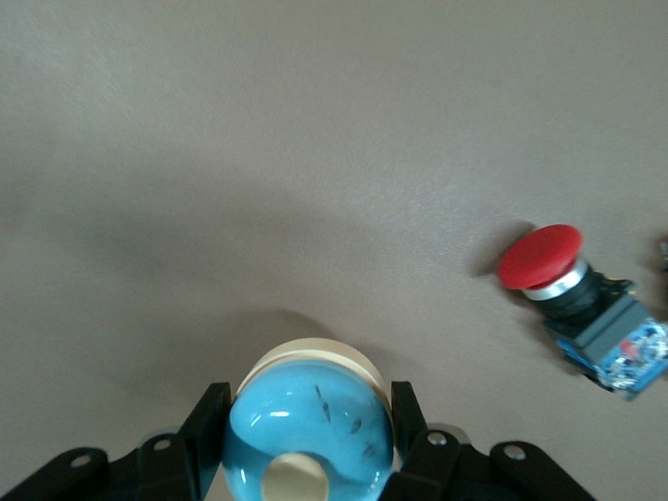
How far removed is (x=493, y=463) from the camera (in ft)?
0.338

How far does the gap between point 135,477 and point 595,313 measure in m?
0.182

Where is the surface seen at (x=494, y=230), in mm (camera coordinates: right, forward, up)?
(76, 195, 11)

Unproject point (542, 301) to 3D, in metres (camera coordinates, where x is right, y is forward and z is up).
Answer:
(0.090, 0.175, -0.021)

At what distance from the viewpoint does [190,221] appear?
0.190 m

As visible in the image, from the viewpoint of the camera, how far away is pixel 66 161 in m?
0.186

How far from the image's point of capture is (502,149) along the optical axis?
0.192 metres

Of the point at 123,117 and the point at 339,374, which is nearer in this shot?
the point at 339,374

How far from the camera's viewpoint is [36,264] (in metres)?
0.189

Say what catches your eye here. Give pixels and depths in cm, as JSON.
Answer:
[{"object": "red pushbutton", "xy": [576, 293], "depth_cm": 16.8}, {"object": "blue bell", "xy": [311, 430], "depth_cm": 11.9}]

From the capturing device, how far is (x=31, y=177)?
0.609ft

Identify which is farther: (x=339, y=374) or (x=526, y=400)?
(x=526, y=400)

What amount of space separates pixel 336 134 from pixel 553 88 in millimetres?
106

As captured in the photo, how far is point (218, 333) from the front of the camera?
7.66 inches

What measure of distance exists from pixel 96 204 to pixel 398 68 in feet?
0.507

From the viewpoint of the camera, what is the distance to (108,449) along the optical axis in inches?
7.78

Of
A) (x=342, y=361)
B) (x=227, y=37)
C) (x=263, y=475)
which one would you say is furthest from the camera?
(x=227, y=37)

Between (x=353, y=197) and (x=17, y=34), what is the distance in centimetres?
16.8
